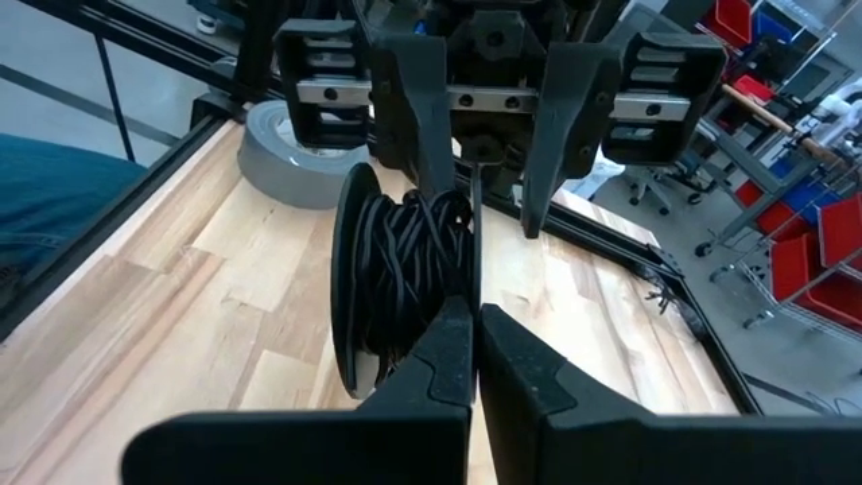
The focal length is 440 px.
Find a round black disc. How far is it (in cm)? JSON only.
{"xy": [345, 337], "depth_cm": 11.7}
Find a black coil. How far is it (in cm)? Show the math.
Position in the image: (414, 236)
Edge pixels: (354, 279), (470, 282)
Apparent size = sqrt((470 - 354)**2 + (282 - 279)**2) = 116 px
True size ~ 3.1 cm
Depth = focal length * true size / apparent size = 440 * 3.1 / 116 = 11.8 cm
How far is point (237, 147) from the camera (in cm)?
48.3
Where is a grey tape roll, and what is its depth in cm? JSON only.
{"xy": [298, 174], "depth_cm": 43.2}
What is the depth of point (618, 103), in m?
0.187
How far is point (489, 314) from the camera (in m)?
0.096
